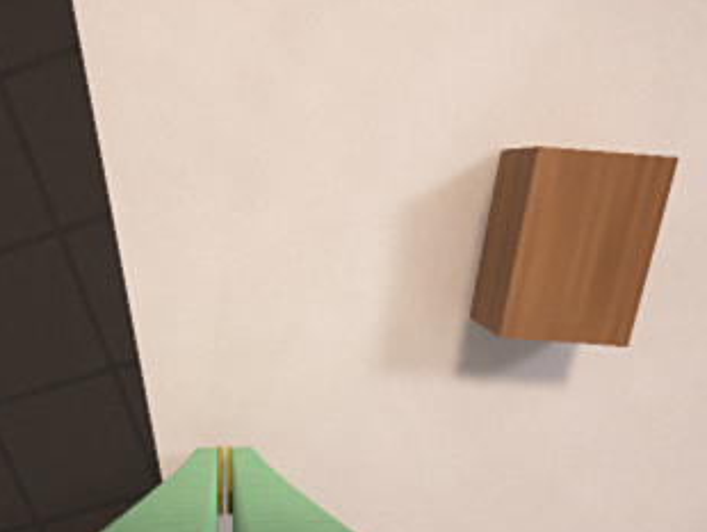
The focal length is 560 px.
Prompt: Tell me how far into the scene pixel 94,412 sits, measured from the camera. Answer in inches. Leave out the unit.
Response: 4.9

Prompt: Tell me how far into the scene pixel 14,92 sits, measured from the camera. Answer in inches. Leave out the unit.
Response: 4.4

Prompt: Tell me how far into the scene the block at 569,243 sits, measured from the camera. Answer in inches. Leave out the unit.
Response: 4.9

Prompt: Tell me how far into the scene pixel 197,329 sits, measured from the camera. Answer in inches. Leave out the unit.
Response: 5.0

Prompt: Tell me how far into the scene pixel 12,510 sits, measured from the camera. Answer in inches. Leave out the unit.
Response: 4.9

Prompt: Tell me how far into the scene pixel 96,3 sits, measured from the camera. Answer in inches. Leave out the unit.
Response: 4.4

